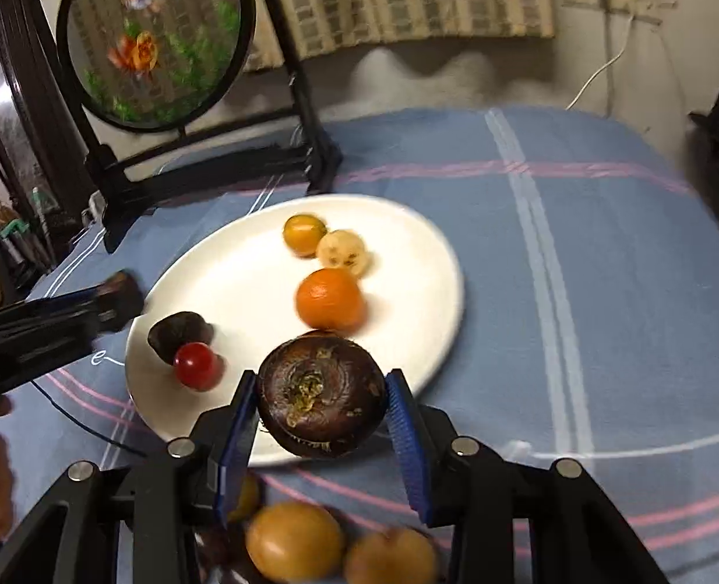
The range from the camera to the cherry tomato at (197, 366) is 21.8cm.
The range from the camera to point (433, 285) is 24.1cm.
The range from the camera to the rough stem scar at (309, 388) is 10.3cm.
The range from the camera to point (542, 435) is 16.6cm.
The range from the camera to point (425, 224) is 27.1cm.
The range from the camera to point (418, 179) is 36.5cm.
